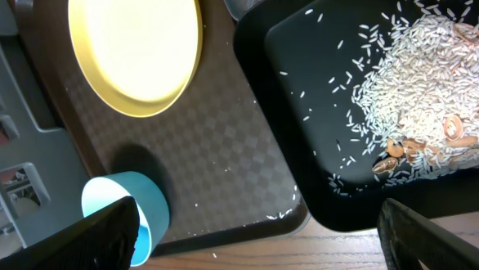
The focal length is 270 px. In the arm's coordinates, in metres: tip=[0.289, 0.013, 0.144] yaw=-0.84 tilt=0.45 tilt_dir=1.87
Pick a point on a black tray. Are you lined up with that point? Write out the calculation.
Black tray: pixel (284, 42)
Spot straight below the gripper: (327, 124)
Offset right in the image ≈ -0.042 m
Offset up in the image ≈ 0.069 m
Image right, in the arm's axes = (cos(yaw), sin(yaw)) = (cos(-0.84), sin(-0.84)) = (0.667, -0.745)
Image up, in the arm's axes = (-sin(yaw), cos(yaw)) = (0.745, 0.667)
Move = offset right × image right + offset up × image up = -0.042 × (0.667, -0.745) + 0.069 × (0.745, 0.667) = (0.023, 0.077) m
New position = tip + move = (0.289, 0.013) + (0.023, 0.077) = (0.312, 0.090) m
Distance to move = √(0.023² + 0.077²) = 0.080 m
Lined up (within 0.02 m)? 0.080 ≥ 0.02, so no
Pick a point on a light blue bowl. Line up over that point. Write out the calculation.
Light blue bowl: pixel (105, 189)
Spot straight below the gripper: (327, 124)
Offset right in the image ≈ -0.251 m
Offset up in the image ≈ -0.100 m
Image right, in the arm's axes = (cos(yaw), sin(yaw)) = (cos(-0.84), sin(-0.84)) = (0.667, -0.745)
Image up, in the arm's axes = (-sin(yaw), cos(yaw)) = (0.745, 0.667)
Move = offset right × image right + offset up × image up = -0.251 × (0.667, -0.745) + (-0.100) × (0.745, 0.667) = (-0.242, 0.120) m
New position = tip + move = (0.289, 0.013) + (-0.242, 0.120) = (0.047, 0.133) m
Distance to move = √((-0.242)² + 0.120²) = 0.270 m
Lined up to begin with (within 0.02 m)? 0.270 ≥ 0.02, so no
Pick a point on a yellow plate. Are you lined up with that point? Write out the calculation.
Yellow plate: pixel (135, 15)
Spot straight below the gripper: (327, 124)
Offset right in the image ≈ -0.214 m
Offset up in the image ≈ 0.102 m
Image right, in the arm's axes = (cos(yaw), sin(yaw)) = (cos(-0.84), sin(-0.84)) = (0.667, -0.745)
Image up, in the arm's axes = (-sin(yaw), cos(yaw)) = (0.745, 0.667)
Move = offset right × image right + offset up × image up = -0.214 × (0.667, -0.745) + 0.102 × (0.745, 0.667) = (-0.067, 0.227) m
New position = tip + move = (0.289, 0.013) + (-0.067, 0.227) = (0.222, 0.240) m
Distance to move = √((-0.067)² + 0.227²) = 0.237 m
Lined up (within 0.02 m)? 0.237 ≥ 0.02, so no
